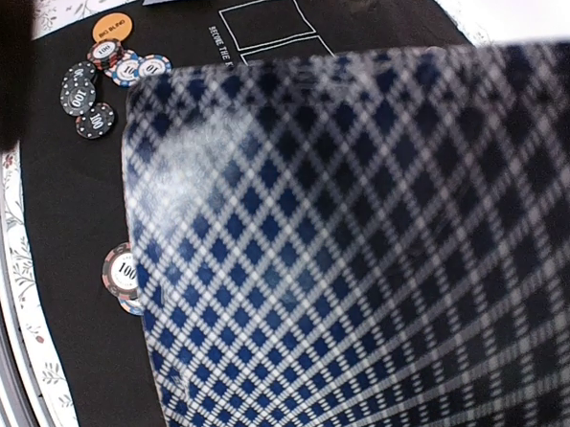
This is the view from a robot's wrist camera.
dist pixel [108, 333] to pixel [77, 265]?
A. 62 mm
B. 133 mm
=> A
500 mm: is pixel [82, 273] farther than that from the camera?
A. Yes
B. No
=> B
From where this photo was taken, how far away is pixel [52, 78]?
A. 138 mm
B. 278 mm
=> B
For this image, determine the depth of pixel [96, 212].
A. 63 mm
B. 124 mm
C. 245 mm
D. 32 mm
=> C
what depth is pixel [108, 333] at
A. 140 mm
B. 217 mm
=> B
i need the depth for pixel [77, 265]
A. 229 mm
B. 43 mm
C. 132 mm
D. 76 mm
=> A
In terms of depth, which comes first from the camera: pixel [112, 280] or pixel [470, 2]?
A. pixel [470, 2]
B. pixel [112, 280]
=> B
